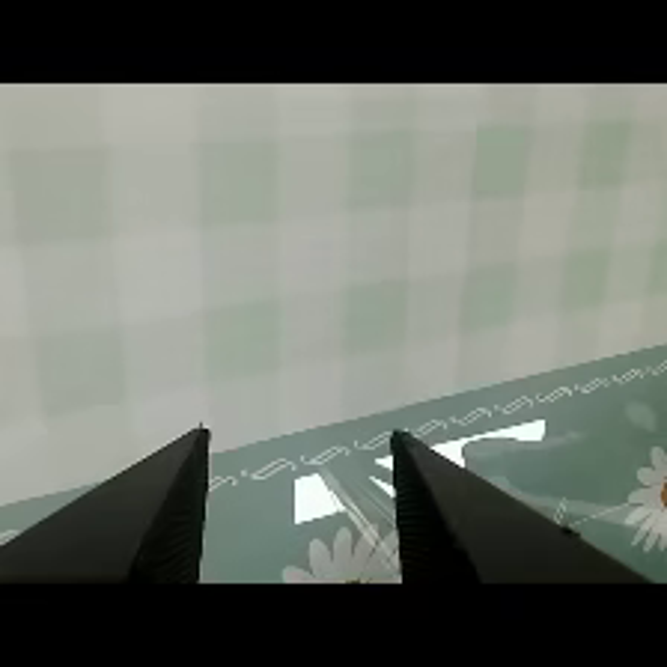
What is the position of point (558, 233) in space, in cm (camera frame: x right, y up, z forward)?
(15.1, 6.8, 43.5)

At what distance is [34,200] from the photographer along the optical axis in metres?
0.297

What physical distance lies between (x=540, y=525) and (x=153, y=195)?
269mm

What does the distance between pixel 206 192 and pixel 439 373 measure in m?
0.181

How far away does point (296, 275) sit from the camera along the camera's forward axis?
0.364m

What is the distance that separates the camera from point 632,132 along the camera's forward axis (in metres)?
0.436

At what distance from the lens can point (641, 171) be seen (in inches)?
17.71

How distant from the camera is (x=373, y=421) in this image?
1.365 feet

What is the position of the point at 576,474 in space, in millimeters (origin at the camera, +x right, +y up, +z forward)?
(191, -94, 515)

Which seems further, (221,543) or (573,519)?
(573,519)

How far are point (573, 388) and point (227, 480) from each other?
0.249 meters

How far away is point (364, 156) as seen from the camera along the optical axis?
0.360 meters

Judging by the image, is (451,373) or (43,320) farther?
(451,373)

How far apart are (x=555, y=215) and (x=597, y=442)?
18.1 centimetres

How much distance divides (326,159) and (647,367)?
0.306m

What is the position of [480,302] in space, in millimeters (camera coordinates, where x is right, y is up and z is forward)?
(101, 25, 425)

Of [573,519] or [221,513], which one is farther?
[573,519]

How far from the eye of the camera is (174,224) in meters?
0.327

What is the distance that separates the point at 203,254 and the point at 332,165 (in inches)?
3.07

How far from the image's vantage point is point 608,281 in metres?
0.468

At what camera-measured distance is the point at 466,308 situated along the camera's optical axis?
421 mm
